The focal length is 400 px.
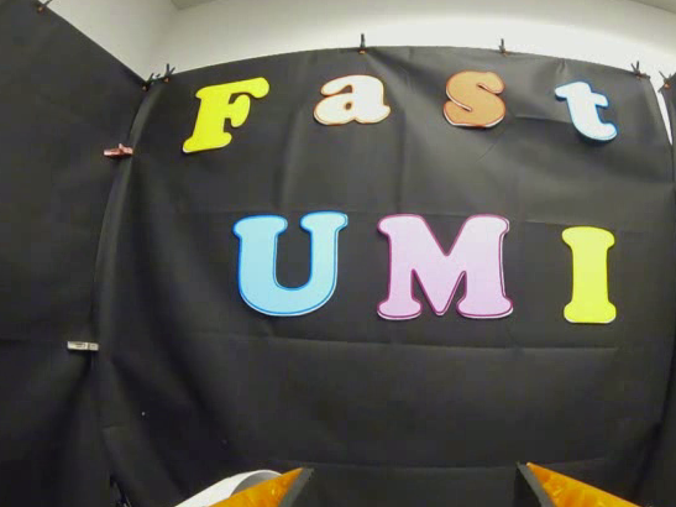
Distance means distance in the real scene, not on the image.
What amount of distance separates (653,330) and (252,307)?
44.75 inches

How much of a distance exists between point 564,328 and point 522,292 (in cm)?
16.1

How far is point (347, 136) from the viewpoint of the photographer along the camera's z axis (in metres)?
1.279

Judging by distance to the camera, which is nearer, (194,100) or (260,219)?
(260,219)

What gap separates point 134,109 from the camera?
1.514m

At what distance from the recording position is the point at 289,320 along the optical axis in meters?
1.044

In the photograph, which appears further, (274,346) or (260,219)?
(260,219)

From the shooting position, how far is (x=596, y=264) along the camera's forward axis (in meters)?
0.979

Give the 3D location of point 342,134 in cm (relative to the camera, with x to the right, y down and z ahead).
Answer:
(0.2, -45.0, 128.6)

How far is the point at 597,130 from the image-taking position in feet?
3.827

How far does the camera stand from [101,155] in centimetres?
129.4

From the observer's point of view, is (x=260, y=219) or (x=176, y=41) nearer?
(x=260, y=219)

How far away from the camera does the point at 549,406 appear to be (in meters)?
0.861

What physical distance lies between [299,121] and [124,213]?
695 mm

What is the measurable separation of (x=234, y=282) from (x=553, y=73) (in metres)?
1.460

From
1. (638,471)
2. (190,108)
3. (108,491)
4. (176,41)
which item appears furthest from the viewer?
(176,41)

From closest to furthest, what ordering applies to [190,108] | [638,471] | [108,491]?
1. [638,471]
2. [108,491]
3. [190,108]

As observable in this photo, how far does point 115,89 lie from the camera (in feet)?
4.603

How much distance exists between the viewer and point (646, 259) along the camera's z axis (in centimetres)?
95.7

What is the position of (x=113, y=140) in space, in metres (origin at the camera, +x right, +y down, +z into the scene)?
(-0.899, -0.531, 1.362)

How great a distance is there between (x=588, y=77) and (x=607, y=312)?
1.136m

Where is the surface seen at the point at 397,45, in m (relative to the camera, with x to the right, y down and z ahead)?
(0.191, -1.005, 1.473)

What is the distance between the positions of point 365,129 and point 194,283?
762 millimetres
